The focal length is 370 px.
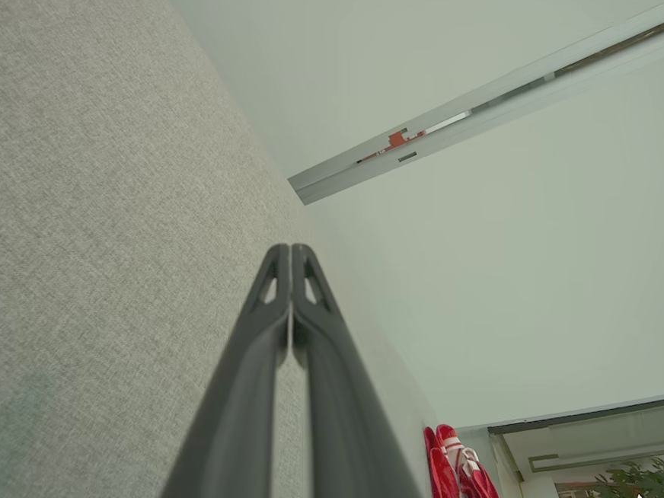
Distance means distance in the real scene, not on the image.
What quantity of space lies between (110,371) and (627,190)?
0.921 metres

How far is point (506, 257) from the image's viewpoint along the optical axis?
2.896 ft

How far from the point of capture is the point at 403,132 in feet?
2.345

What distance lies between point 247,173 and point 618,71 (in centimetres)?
66.2

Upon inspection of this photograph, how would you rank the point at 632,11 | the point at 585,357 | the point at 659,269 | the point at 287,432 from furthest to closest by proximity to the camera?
1. the point at 585,357
2. the point at 659,269
3. the point at 632,11
4. the point at 287,432

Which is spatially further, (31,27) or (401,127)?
(401,127)

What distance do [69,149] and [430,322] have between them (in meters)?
0.969

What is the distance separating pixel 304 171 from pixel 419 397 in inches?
18.64

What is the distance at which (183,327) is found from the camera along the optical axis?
0.209m

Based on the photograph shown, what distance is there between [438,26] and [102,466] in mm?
697

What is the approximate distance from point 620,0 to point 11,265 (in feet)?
2.658

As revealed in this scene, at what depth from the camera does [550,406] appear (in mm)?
1215

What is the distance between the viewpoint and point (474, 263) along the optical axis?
2.946ft

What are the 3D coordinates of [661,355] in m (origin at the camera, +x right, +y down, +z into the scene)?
(0.853, 0.278, 1.052)

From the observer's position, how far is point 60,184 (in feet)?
0.538

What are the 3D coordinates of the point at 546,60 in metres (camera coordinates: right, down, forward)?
(0.348, -0.308, 0.632)

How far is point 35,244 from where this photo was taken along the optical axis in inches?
5.74

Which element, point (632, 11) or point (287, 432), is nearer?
point (287, 432)

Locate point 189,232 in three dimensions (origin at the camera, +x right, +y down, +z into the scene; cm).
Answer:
(-9.5, -1.1, 23.8)

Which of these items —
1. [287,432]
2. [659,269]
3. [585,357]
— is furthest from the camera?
[585,357]

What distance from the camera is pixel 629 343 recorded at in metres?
1.030

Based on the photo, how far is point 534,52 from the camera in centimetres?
62.5

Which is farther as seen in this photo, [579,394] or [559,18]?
[579,394]
